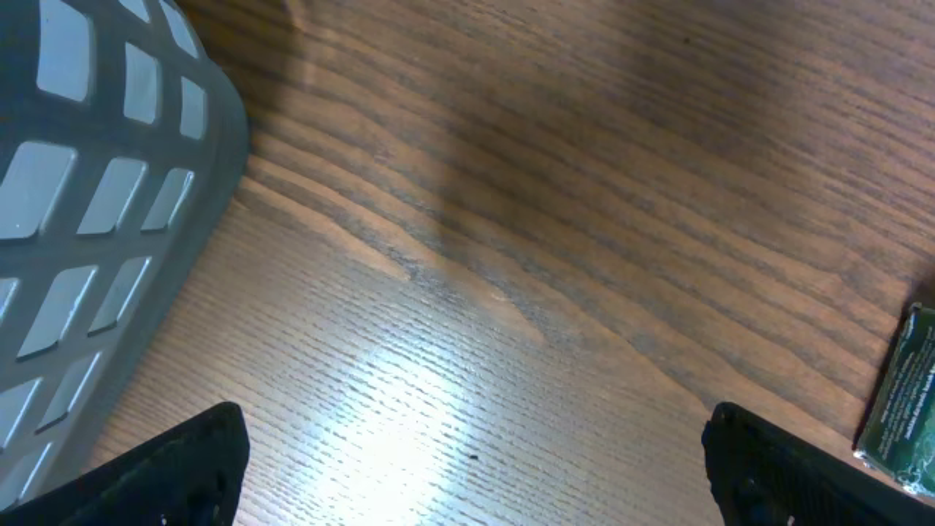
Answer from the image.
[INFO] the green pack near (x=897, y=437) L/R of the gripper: right
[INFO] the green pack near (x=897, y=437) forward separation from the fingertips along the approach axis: 5.6 cm
